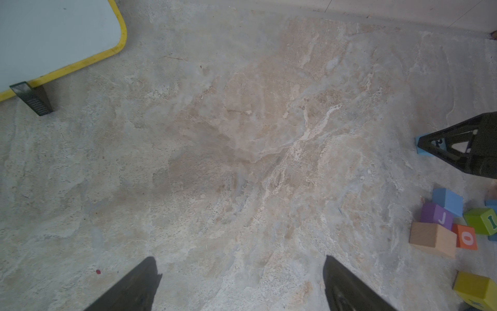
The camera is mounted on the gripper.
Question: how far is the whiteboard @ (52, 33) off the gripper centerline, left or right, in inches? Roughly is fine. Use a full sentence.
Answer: The off-center distance of the whiteboard @ (52, 33) from the gripper centerline is 7 inches left.

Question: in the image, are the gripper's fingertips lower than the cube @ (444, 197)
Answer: Yes.

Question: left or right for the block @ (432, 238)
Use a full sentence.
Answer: To reach the block @ (432, 238), the hand has to go right.

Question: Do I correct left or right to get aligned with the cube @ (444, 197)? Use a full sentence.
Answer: Relative to my fingers, the cube @ (444, 197) is on my right.

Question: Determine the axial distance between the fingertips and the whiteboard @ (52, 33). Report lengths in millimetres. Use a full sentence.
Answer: The fingertips would draw even with the whiteboard @ (52, 33) after a forward move of 138 millimetres.

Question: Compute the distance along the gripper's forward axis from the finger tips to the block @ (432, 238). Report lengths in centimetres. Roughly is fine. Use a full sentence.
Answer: The approach depth from the fingertips to the block @ (432, 238) is about 9 centimetres.

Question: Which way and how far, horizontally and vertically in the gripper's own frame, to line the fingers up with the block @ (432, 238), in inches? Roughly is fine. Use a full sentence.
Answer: To center the block @ (432, 238) on the tool axis, the gripper moves 9 inches right and 3 inches down.

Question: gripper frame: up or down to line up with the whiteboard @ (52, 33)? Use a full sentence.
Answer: In the gripper's frame, pointing straight at the whiteboard @ (52, 33) requires the gripper to move up.

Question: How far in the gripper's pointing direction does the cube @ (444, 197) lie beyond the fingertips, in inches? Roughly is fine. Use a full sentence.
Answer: The fingertips would draw even with the cube @ (444, 197) after a forward move of 5 inches.

